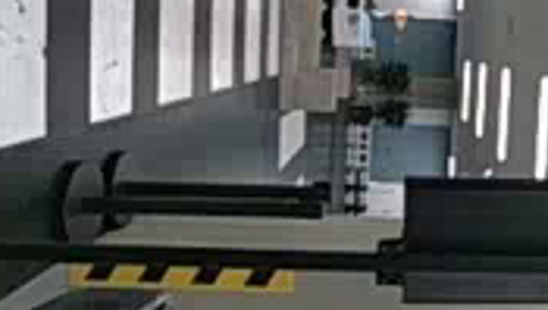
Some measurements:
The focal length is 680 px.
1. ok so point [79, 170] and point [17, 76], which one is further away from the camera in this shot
Point [79, 170] is further.
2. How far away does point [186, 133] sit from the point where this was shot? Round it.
3.9 m or so.
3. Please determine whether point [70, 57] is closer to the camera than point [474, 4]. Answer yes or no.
Yes
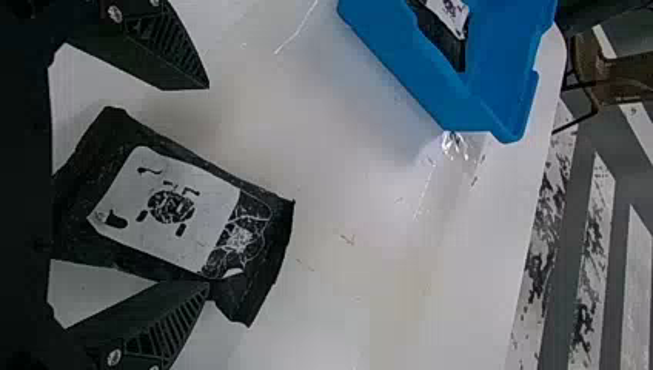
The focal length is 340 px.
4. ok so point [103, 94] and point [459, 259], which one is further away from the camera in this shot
Point [459, 259] is further.
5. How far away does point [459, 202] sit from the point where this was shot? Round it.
0.4 m or so.
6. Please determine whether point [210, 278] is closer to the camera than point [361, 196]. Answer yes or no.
Yes
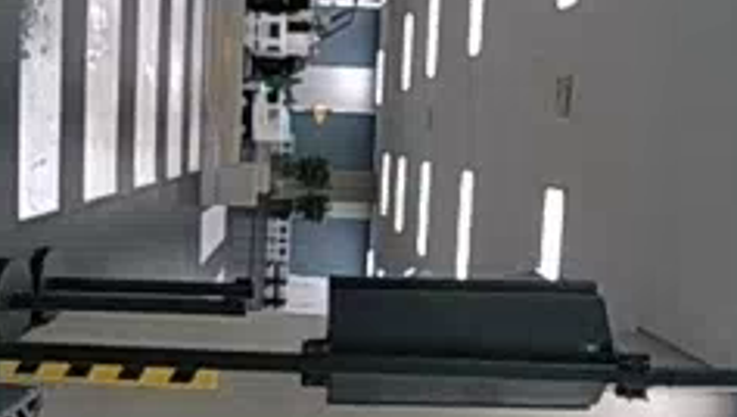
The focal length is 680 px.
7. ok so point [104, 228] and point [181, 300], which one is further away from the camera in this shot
Point [104, 228] is further.
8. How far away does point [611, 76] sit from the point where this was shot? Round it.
3.8 m or so.
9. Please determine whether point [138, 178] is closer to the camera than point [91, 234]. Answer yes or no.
No
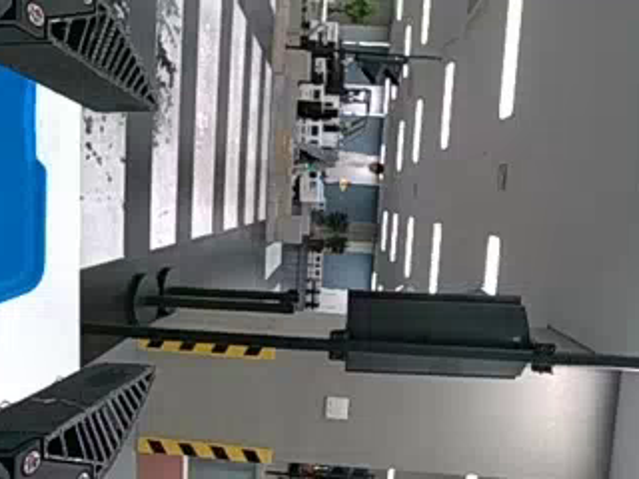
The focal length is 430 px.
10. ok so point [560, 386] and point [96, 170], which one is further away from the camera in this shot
Point [560, 386] is further.
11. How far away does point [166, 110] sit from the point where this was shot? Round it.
2.7 m or so.
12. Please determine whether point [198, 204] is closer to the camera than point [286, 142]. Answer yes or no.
Yes
